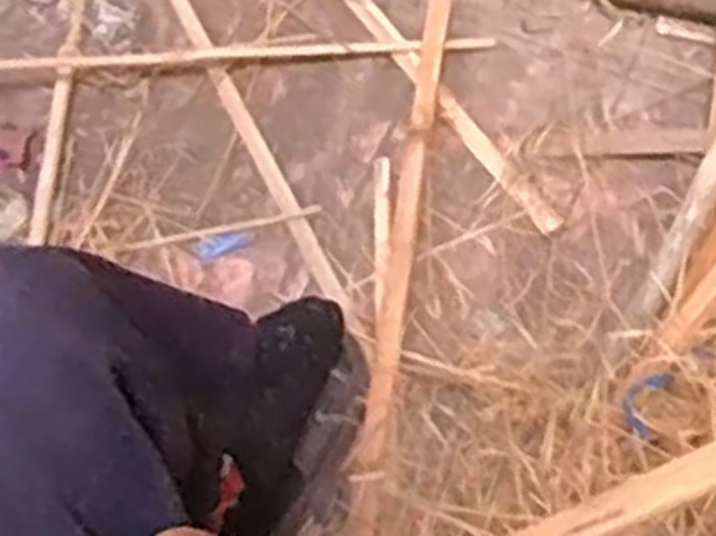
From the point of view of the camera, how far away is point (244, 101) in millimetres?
1159

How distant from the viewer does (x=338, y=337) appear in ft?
3.370

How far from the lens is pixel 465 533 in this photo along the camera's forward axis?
34.97 inches

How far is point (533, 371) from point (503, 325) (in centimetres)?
9.0

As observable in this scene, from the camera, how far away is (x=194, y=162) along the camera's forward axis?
3.713 ft

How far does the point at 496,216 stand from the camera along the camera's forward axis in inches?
42.35

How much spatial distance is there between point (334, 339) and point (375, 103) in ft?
0.860

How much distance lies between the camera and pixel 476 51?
113.8 cm

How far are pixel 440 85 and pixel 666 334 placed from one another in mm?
384

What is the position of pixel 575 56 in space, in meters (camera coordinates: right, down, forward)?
(0.226, -0.220, 1.129)

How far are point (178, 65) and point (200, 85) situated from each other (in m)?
0.031

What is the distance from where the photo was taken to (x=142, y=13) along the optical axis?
47.27 inches

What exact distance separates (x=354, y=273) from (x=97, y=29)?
392mm

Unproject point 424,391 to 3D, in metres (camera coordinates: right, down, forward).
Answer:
(0.062, 0.111, 1.010)

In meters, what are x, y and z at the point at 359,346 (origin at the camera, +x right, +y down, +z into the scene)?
(0.005, 0.072, 1.039)

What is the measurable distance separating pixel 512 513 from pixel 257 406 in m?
0.244

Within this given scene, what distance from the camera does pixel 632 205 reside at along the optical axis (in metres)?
1.069

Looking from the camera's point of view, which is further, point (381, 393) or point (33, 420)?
point (381, 393)

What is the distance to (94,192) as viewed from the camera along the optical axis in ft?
3.728
